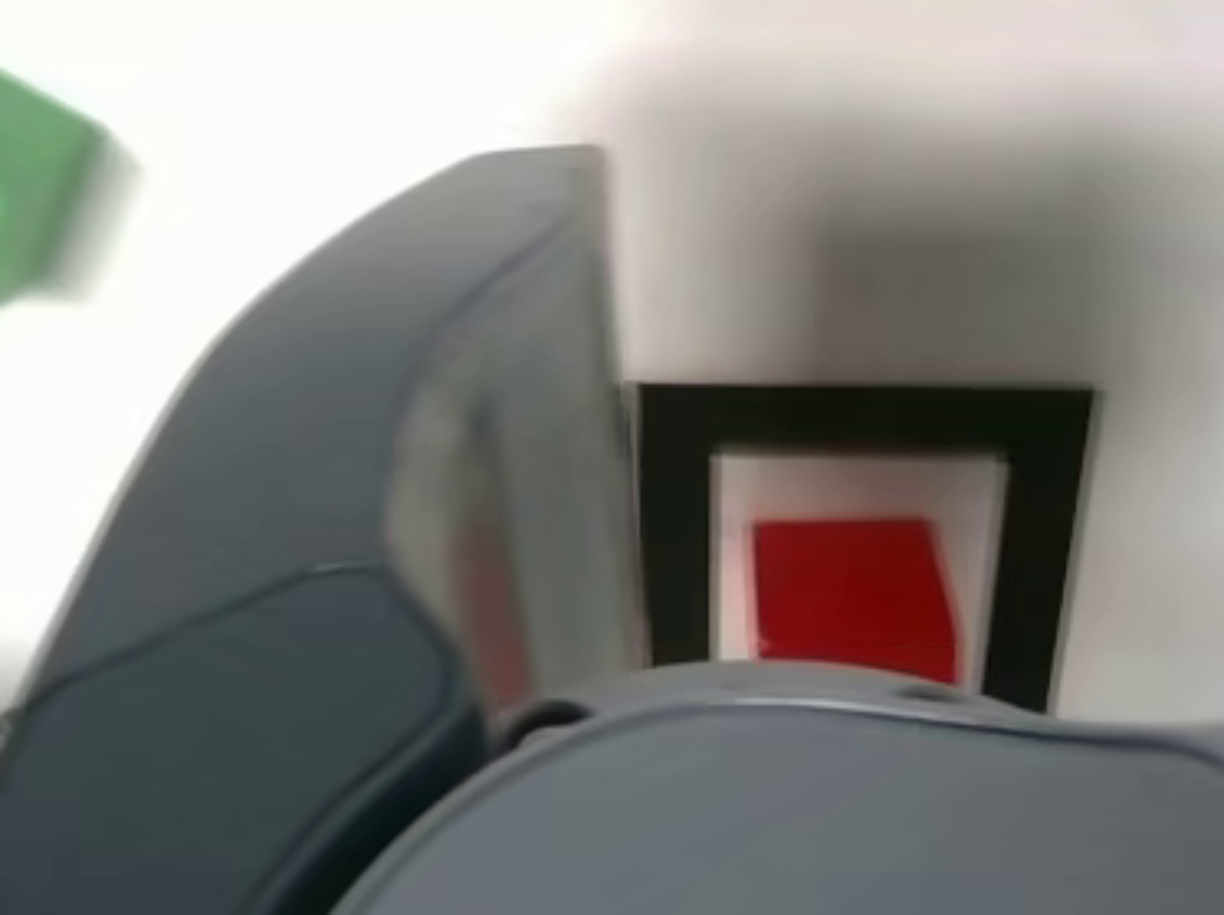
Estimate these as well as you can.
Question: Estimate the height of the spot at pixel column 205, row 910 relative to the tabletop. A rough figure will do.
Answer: Around 20 cm

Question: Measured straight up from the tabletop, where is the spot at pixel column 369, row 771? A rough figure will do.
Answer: Around 19 cm

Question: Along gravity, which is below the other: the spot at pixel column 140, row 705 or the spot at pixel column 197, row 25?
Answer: The spot at pixel column 197, row 25

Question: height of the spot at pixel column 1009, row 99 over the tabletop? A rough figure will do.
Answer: Around 0 cm

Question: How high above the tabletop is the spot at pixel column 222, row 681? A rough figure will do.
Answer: Around 19 cm

